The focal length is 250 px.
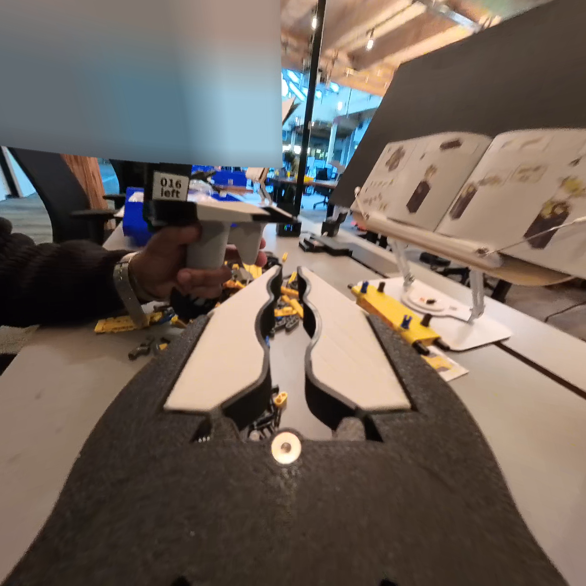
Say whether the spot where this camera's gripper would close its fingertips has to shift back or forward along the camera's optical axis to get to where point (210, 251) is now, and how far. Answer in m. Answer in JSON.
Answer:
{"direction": "forward", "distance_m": 0.075}

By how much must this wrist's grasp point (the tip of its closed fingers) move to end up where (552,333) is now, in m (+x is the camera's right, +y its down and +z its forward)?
(0.438, 0.083, 0.262)

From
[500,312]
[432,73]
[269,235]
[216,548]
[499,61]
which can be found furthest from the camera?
[269,235]

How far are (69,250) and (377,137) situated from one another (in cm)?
53.2

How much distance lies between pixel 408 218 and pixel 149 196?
1.113ft

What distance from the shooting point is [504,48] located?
0.317m

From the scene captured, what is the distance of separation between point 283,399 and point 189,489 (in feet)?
0.642

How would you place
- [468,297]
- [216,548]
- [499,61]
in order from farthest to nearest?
[468,297] > [499,61] > [216,548]

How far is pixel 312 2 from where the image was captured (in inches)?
160.52

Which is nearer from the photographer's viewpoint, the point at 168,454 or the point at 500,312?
the point at 168,454

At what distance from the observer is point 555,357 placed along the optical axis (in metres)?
0.354

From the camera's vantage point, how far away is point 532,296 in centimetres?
252.0

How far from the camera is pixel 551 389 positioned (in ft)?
0.962

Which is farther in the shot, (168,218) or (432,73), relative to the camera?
(432,73)

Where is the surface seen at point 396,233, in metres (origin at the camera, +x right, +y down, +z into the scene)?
(0.159, -0.090, 0.377)

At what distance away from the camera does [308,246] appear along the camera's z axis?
686mm

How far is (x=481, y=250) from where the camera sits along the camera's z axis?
0.276m

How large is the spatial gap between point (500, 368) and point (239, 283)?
38.1 cm

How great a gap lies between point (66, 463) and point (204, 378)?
19.4cm

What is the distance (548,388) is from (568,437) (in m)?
0.075

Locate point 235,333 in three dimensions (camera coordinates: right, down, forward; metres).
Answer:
(-0.021, 0.014, 0.087)

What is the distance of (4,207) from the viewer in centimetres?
345.3

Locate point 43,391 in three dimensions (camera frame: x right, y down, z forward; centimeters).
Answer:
(-22.4, 8.8, 22.1)

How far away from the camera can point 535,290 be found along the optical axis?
8.799ft

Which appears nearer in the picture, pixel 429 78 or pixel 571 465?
pixel 571 465

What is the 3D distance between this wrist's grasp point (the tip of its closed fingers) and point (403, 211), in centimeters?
29.1

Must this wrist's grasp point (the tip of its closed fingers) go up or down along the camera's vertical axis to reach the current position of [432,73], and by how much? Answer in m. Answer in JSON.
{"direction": "up", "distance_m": 0.346}
